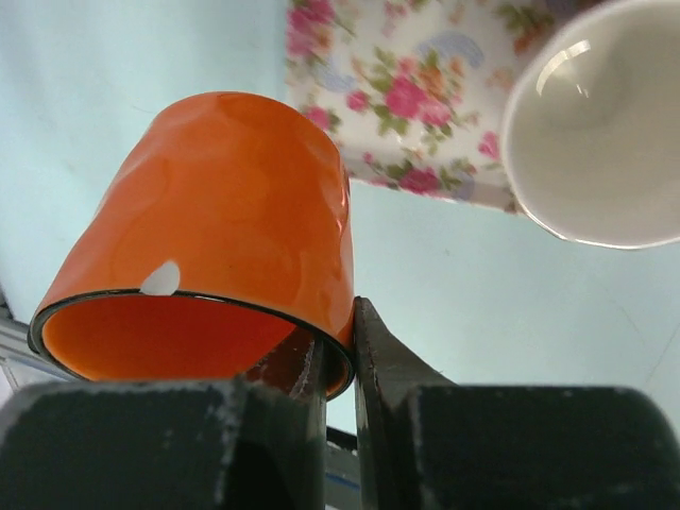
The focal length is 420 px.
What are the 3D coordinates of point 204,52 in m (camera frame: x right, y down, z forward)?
(-0.097, -0.141, 0.284)

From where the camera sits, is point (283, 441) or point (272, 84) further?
point (272, 84)

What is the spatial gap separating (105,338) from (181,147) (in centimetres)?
7.2

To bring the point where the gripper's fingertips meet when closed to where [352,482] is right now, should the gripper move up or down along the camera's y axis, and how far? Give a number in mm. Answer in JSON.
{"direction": "down", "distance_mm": 242}

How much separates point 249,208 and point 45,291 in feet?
1.676

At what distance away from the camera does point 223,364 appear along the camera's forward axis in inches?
6.01

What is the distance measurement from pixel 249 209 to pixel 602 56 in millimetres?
216

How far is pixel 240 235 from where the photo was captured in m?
0.098

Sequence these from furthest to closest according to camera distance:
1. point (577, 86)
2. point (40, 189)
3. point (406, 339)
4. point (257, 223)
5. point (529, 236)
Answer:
point (40, 189)
point (406, 339)
point (529, 236)
point (577, 86)
point (257, 223)

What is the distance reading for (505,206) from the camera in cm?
25.6

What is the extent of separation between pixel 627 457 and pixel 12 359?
77.2 centimetres

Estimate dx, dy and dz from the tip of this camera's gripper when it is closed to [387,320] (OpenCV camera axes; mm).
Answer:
(37, 35, 197)

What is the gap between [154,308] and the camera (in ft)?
0.501

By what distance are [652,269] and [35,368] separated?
2.396ft

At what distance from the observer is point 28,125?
1.209 feet

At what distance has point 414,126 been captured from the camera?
0.262 meters

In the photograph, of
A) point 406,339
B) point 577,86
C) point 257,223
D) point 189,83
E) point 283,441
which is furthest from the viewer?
point 406,339

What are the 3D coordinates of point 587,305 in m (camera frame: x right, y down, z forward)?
(0.168, 0.033, 0.285)

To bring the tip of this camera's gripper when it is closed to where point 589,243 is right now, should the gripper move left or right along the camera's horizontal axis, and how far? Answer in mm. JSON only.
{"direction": "right", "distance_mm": 92}

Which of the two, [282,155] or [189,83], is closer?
[282,155]

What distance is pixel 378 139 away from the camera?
0.898 feet

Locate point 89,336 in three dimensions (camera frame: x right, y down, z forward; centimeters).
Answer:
(-8.3, 2.6, 13.3)

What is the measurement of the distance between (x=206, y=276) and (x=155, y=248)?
0.014m

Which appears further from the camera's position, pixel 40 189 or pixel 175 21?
pixel 40 189

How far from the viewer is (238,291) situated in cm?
9.1

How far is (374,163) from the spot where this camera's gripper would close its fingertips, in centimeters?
15.7

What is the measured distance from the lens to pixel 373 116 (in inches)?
10.53
